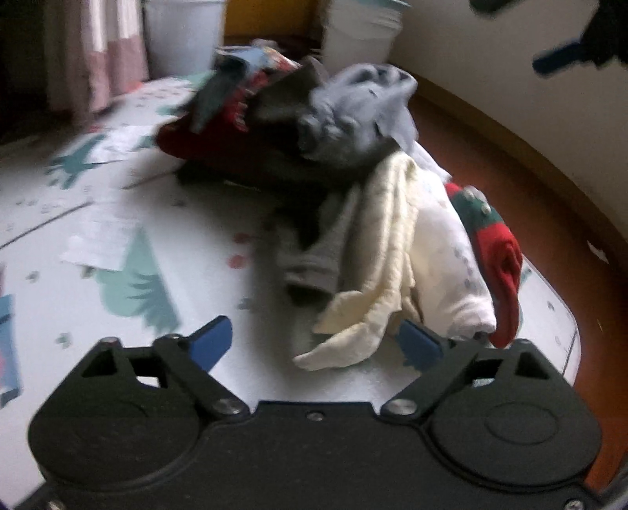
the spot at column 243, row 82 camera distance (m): 0.36
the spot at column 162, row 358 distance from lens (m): 0.08
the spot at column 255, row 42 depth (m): 1.12
